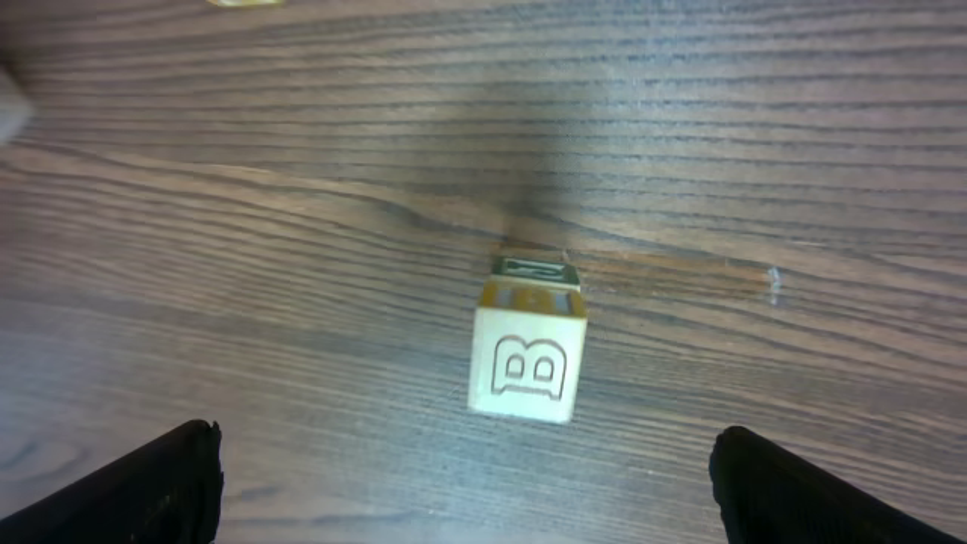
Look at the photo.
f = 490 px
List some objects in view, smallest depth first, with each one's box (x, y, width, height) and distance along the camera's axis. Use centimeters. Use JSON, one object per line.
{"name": "white letter block", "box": [468, 257, 118, 166], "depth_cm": 12.7}
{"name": "yellow object", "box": [477, 280, 109, 37], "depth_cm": 14.0}

